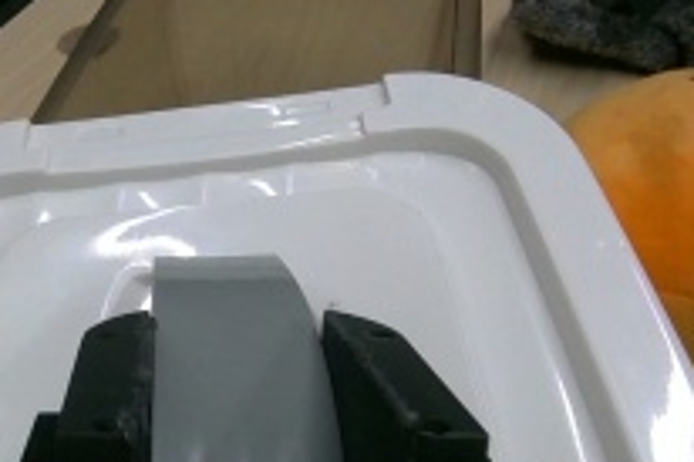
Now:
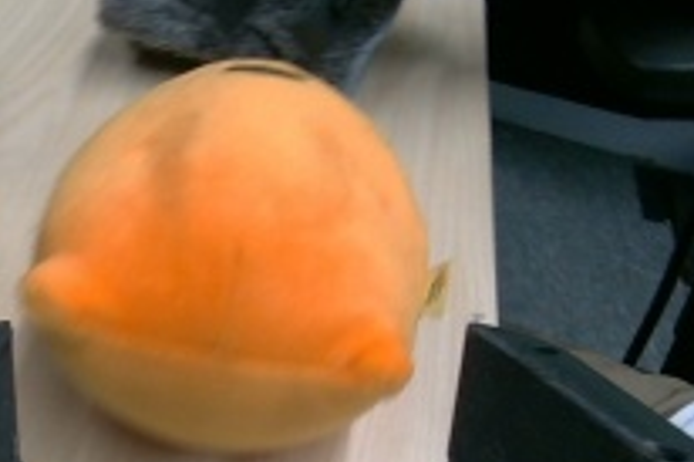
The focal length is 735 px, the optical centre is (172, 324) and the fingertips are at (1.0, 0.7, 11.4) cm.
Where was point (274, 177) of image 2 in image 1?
out of view
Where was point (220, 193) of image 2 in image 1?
out of view
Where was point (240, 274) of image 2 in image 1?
out of view
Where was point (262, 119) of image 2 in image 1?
out of view
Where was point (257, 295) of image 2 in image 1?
out of view
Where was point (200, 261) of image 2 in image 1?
[688, 229]
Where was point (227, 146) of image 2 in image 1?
out of view
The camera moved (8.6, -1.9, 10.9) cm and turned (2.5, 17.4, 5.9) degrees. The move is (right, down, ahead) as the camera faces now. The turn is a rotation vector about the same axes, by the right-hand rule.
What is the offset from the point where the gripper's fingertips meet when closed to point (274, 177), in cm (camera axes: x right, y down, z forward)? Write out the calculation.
Match in image 1: out of view, so can't triangulate
Depth ≈ 19.5 cm
Right of the camera = (x - centre x) × depth / focal length = (274 - 172) × 19.5 / 735 = 2.7 cm
Down from the camera = (y - centre y) × depth / focal length = (177 - 324) × 19.5 / 735 = -3.9 cm
From the fingertips = (right, down, depth) - fingertips = (2.7, -3.9, 19.5) - (1.0, 0.7, 11.4) = (1.7, -4.6, 8.1) cm
If I closed now, would that point be between the fingertips? no
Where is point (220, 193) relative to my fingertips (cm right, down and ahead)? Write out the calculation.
Match in image 1: out of view, so can't triangulate
Depth ≈ 19.2 cm
Right of the camera = (x - centre x) × depth / focal length = (220 - 172) × 19.2 / 735 = 1.3 cm
Down from the camera = (y - centre y) × depth / focal length = (193 - 324) × 19.2 / 735 = -3.4 cm
From the fingertips = (right, down, depth) - fingertips = (1.3, -3.4, 19.2) - (1.0, 0.7, 11.4) = (0.3, -4.1, 7.8) cm
If I closed now, would that point be between the fingertips? no
